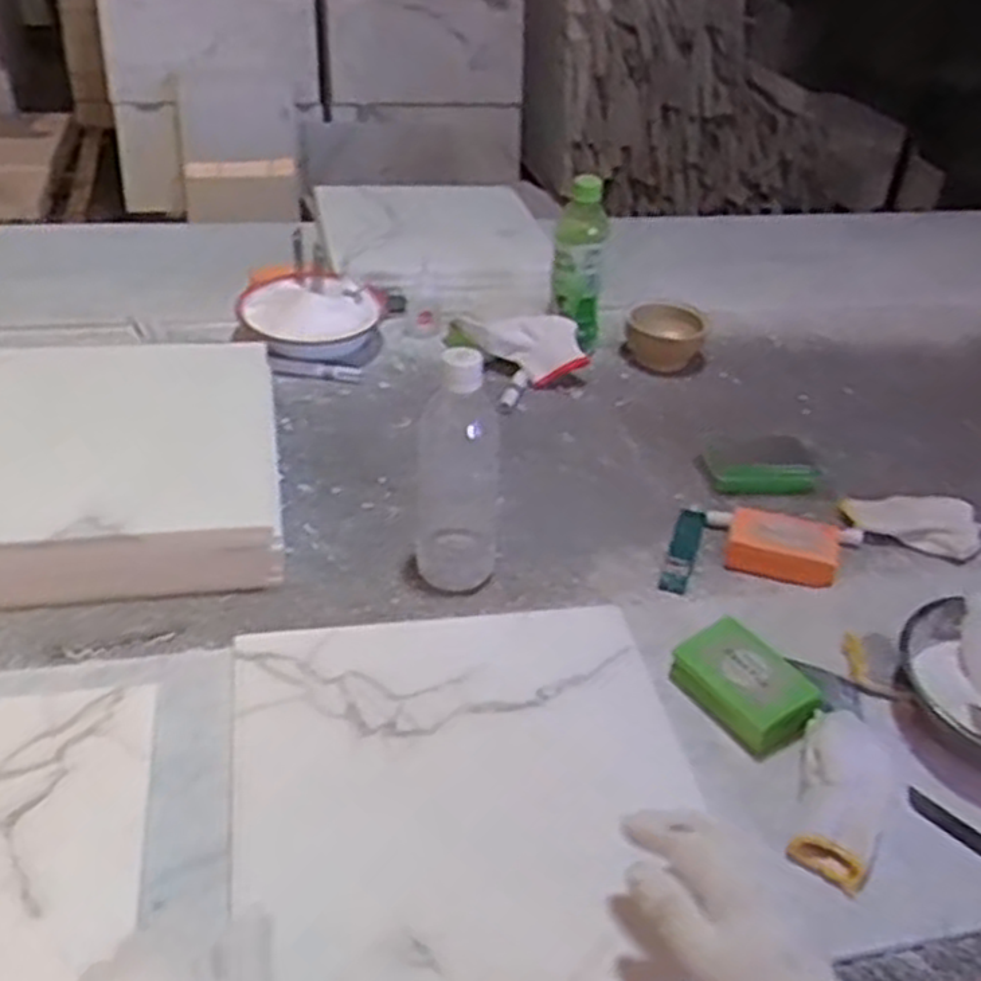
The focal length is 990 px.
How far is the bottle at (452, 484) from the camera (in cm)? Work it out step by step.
Endpoints: (461, 346), (454, 593)
Real size ≈ 19.9 cm
Size in the image = √((461 − 454)² + (593 − 346)²) = 247 px
Depth = focal length × real size / size in the image = 990 × 19.9 / 247 = 79.8 cm
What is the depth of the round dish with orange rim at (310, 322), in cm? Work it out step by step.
Endpoints: (237, 309), (380, 321)
Real size ≈ 16.5 cm
Size in the image = √((380 − 237)² + (321 − 309)²) = 144 px
Depth = focal length × real size / size in the image = 990 × 16.5 / 144 = 113.4 cm
